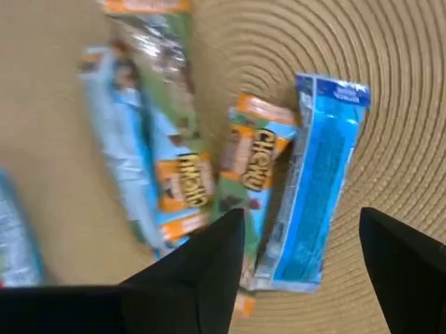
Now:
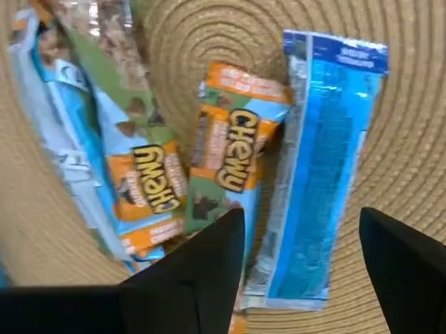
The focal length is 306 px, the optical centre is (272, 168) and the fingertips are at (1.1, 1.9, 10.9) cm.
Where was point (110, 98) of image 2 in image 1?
[166, 117]
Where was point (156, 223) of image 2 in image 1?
[187, 215]
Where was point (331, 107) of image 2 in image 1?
[329, 130]
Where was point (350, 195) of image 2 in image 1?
[341, 196]
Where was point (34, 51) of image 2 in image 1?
[107, 80]
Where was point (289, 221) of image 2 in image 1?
[294, 215]
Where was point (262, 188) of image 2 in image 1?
[276, 188]
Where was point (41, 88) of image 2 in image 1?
[109, 107]
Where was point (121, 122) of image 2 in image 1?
[172, 135]
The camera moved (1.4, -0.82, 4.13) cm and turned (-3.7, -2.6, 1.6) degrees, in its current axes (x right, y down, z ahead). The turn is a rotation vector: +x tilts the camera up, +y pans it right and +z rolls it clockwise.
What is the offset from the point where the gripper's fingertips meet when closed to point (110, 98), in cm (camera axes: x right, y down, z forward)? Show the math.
In image 1: (166, 117)
Lens distortion: small
Corrected for the turn = (166, 117) rotated by (3.7, 2.6, -1.6) degrees = (178, 100)
Shift in x = 178 - 110 = 68 px
Pixels from centre = 178 - 272 = -94 px
Depth = (focal length * move right - pixels from centre * move ahead) / shift = (306 * 1.4 - (-94) * 4.13) / 68 = (428.4 - (-388.22)) / 68 = 816.62 / 68 = 12.0 cm
Right of the camera = (x - centre x) * depth / focal length = (110 - 272) * 12.0 / 306 = -6.4 cm
Down from the camera = (y - centre y) * depth / focal length = (98 - 168) * 12.0 / 306 = -2.7 cm
Offset = (right, down, depth) - fingertips = (-6.4, -2.7, 12.0) - (1.1, 1.9, 10.9) = (-7.5, -4.6, 1.1) cm
If I closed now, would that point be between the fingertips? no
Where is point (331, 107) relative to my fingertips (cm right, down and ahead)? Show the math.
In image 1: (329, 130)
Lens distortion: small
Corrected for the turn = (329, 130) rotated by (3.7, 2.6, -1.6) degrees = (343, 107)
Shift in x = 343 - 331 = 12 px
Pixels from centre = 343 - 272 = 71 px
Depth = (focal length * move right - pixels from centre * move ahead) / shift = (306 * 1.4 - 71 * 4.13) / 12 = (428.4 - 293.23) / 12 = 135.17 / 12 = 11.3 cm
Right of the camera = (x - centre x) * depth / focal length = (331 - 272) * 11.3 / 306 = 2.2 cm
Down from the camera = (y - centre y) * depth / focal length = (107 - 168) * 11.3 / 306 = -2.3 cm
Offset = (right, down, depth) - fingertips = (2.2, -2.3, 11.3) - (1.1, 1.9, 10.9) = (1.1, -4.2, 0.4) cm
If I closed now, would that point be between the fingertips? no
